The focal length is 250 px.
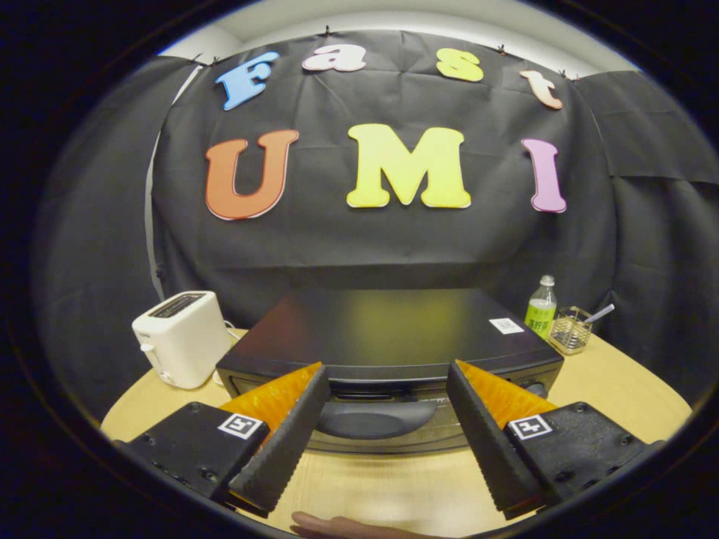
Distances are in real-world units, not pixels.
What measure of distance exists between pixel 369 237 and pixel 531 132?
72.9 cm

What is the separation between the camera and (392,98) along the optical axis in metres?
0.601

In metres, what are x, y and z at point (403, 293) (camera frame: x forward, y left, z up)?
(0.365, -0.066, -0.042)

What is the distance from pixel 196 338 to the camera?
1.242 ft

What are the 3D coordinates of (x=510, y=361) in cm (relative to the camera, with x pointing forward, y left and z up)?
(17.2, -13.1, -9.4)

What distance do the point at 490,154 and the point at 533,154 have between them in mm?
162

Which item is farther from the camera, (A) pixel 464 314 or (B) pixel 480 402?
(A) pixel 464 314

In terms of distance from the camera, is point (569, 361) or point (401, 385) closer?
point (401, 385)

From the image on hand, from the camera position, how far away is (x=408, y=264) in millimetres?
645

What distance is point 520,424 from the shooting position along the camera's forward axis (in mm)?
55

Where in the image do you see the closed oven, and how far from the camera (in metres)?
(393,329), 0.258 metres

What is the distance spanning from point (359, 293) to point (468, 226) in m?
0.432

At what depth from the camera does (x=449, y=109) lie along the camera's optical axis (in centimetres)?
59.7

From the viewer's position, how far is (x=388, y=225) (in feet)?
2.102

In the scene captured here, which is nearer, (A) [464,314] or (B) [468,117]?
(A) [464,314]

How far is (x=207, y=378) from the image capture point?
37.7cm

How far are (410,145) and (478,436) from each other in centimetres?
74.7

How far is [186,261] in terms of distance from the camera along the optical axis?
2.202 feet

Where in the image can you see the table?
(618,388)
